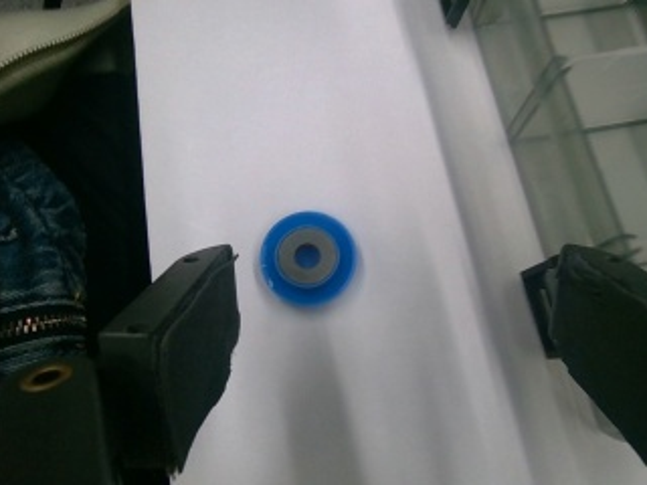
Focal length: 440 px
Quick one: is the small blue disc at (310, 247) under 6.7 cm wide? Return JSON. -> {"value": true}
